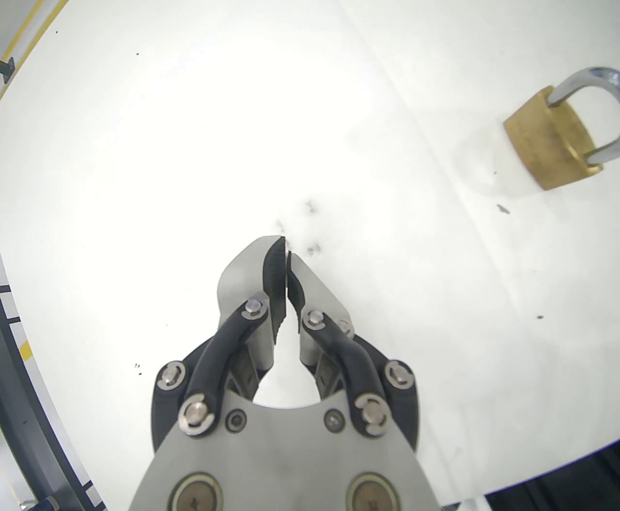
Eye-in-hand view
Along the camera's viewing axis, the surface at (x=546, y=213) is 11.8 centimeters out.
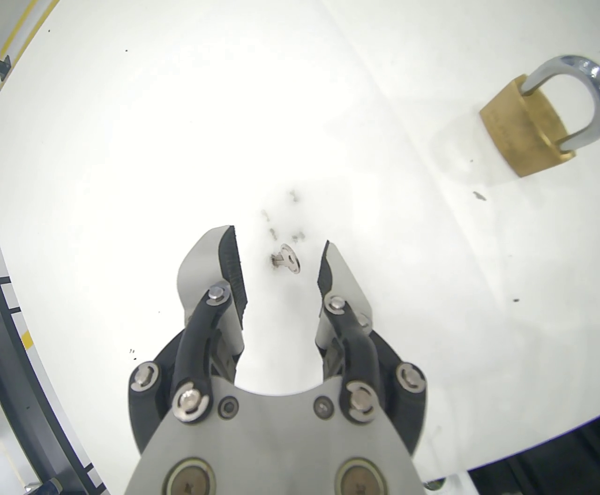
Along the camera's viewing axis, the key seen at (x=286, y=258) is 15.1 centimeters out.
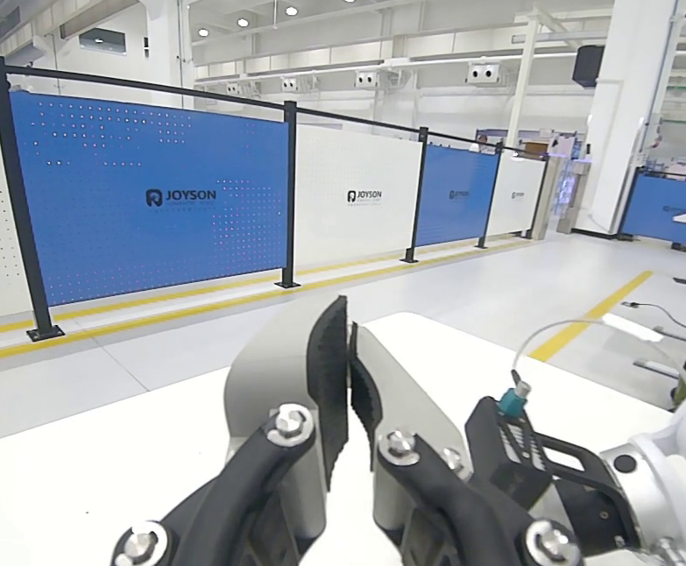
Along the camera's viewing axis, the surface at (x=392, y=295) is 300.8 centimeters out.
